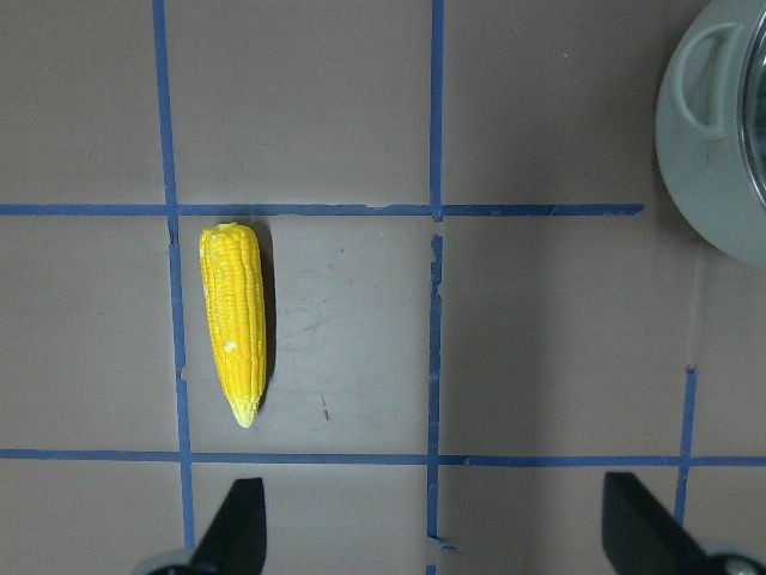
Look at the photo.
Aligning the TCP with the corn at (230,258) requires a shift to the left.
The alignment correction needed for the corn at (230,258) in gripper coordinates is 14 cm to the left and 5 cm up.
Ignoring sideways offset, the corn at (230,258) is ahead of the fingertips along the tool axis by 31 cm.
